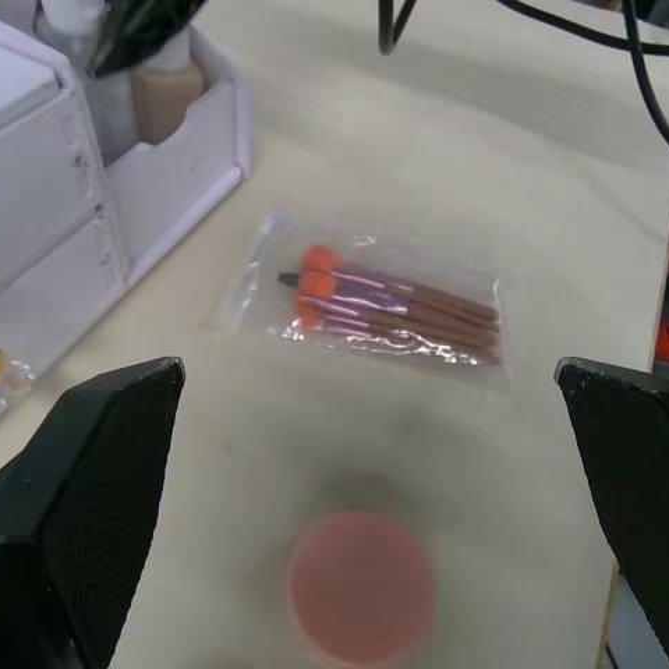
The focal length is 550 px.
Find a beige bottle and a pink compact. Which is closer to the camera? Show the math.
Beige bottle: pixel (167, 82), depth ~ 27.7 cm
Pink compact: pixel (358, 574), depth ~ 19.4 cm
Comparison: 19.4 < 27.7
Answer: pink compact
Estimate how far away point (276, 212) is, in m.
0.333
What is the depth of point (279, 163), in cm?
36.4
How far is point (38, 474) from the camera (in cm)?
6.0
